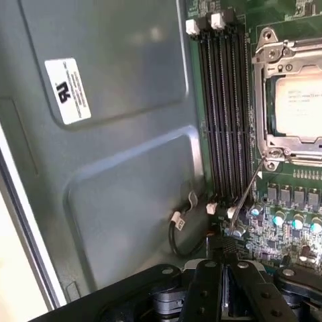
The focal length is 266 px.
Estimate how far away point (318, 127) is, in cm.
17.4
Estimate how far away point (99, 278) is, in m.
0.159
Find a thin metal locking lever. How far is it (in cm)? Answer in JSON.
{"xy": [250, 184], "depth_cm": 21.8}
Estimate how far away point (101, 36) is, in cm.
14.4
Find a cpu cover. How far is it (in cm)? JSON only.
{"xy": [314, 49], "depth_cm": 16.1}
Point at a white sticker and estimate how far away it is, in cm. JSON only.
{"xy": [69, 90], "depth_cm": 13.0}
